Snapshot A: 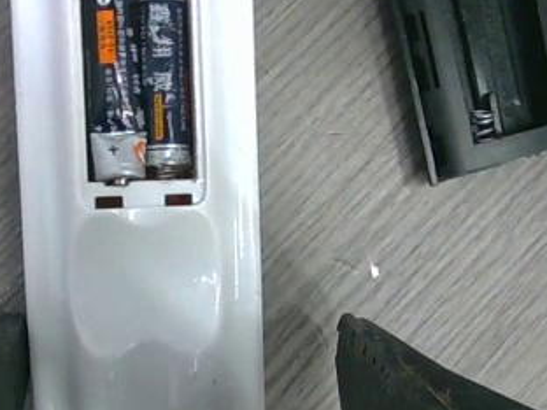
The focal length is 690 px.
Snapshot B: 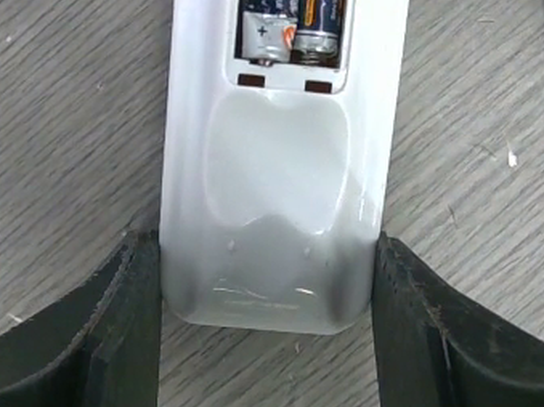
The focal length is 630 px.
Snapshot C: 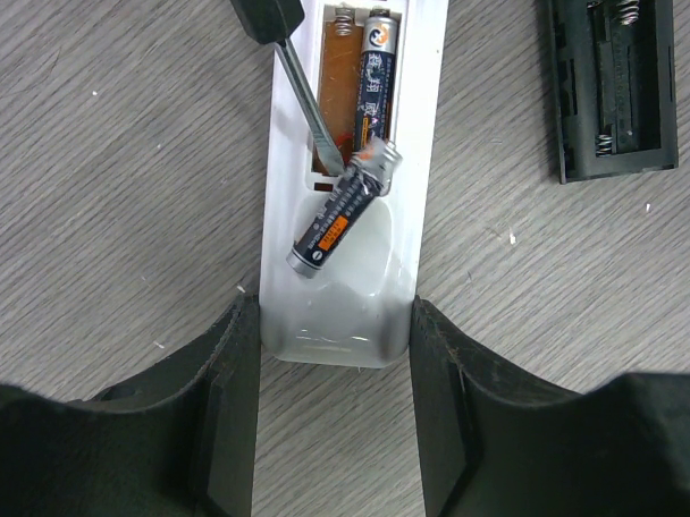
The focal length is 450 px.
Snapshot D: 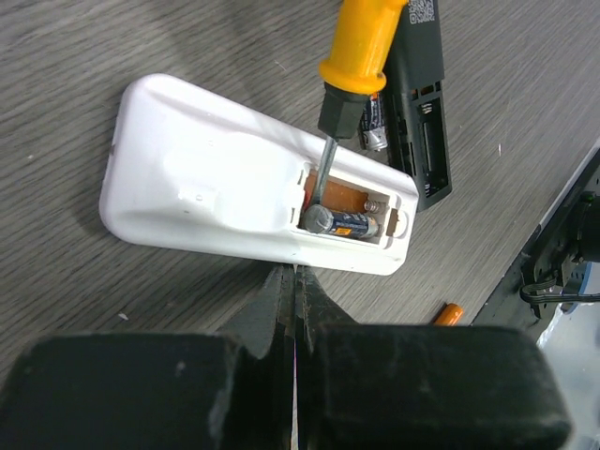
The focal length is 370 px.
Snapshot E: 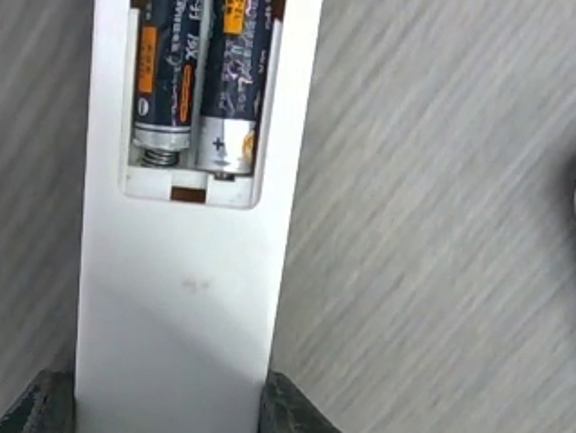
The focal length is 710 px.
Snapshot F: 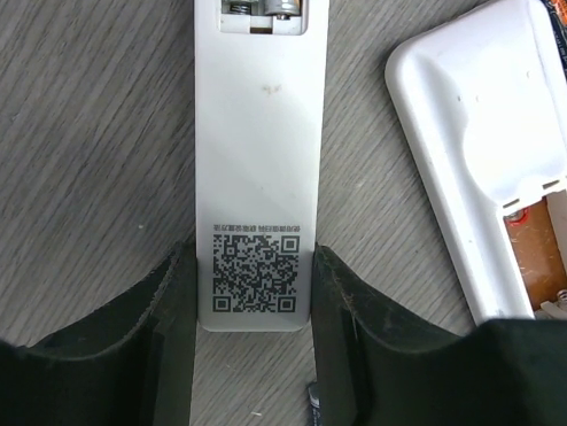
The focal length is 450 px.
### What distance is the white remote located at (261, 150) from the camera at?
12.2 centimetres

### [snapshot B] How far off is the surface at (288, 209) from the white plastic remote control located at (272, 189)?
0.5 centimetres

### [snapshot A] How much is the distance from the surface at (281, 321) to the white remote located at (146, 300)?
3.8 centimetres

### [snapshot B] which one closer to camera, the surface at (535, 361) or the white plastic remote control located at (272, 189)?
The surface at (535, 361)

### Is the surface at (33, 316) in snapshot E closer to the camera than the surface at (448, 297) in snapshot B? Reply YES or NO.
NO

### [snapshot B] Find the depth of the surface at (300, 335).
15.8 centimetres

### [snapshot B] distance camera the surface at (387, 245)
13.5 centimetres

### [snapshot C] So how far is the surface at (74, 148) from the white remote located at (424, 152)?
11.2 centimetres

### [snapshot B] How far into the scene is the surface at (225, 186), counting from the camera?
13.3 centimetres

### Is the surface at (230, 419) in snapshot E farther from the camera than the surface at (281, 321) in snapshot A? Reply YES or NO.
NO

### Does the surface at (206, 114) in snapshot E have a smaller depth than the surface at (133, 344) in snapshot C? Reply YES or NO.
YES

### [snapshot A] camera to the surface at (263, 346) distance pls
16.0 centimetres

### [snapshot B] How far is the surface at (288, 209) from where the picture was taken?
13.4 centimetres

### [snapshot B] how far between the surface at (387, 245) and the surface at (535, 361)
6.1 centimetres

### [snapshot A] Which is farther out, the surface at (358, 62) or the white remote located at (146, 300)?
The surface at (358, 62)

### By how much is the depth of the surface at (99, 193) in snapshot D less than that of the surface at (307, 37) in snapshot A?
5.3 centimetres

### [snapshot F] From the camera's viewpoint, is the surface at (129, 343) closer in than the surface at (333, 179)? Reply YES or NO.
YES

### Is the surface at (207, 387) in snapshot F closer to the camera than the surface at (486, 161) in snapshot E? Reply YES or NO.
NO

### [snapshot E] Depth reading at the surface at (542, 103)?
14.4 centimetres

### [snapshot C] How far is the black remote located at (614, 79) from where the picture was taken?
13.9 centimetres

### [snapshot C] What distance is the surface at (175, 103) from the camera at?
14.3 centimetres

